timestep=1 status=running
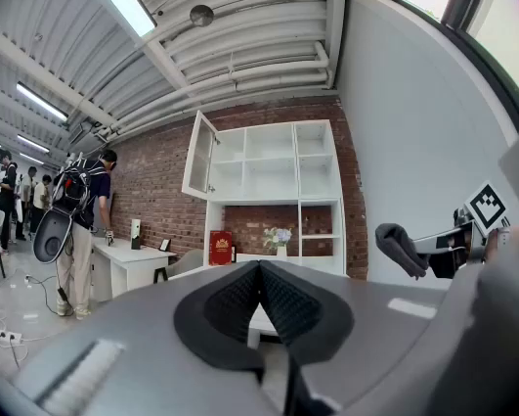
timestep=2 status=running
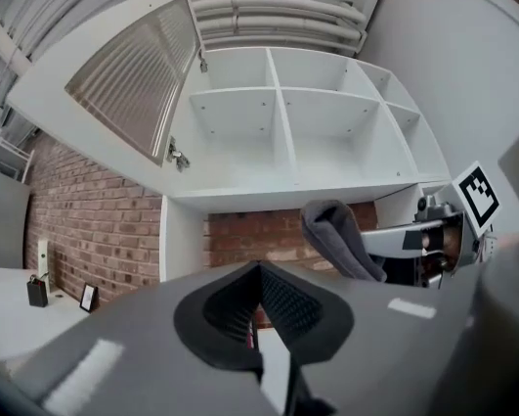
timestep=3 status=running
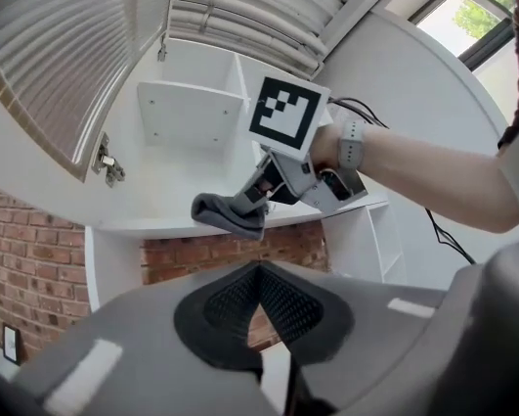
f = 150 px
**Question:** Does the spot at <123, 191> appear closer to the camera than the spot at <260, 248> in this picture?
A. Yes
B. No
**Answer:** A

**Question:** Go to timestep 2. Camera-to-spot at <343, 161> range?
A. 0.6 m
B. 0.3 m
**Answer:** A

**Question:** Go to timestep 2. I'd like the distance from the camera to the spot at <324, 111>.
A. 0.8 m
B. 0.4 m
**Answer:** B

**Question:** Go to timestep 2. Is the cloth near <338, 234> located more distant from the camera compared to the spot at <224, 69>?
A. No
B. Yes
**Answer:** A

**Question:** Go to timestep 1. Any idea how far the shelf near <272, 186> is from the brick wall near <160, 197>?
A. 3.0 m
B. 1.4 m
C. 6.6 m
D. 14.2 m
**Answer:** B

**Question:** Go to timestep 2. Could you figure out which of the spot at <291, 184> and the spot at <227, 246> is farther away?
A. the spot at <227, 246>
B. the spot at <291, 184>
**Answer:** A

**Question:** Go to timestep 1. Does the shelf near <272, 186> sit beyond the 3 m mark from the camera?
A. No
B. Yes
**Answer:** A

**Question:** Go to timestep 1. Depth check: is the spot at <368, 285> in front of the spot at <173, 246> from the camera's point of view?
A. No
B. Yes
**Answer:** B

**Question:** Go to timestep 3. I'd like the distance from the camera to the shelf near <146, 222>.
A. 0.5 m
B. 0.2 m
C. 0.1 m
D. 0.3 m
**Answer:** B

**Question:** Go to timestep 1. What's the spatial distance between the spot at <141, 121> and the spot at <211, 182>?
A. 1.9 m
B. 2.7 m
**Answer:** A

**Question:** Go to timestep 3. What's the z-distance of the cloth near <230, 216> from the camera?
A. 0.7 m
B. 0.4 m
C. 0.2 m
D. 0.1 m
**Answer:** C

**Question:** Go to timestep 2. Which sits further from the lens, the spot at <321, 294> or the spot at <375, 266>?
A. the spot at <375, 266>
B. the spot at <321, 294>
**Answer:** A

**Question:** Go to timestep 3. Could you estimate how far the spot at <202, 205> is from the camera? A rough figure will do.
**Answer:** 0.2 m.

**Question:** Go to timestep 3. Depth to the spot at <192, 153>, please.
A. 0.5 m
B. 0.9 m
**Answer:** A

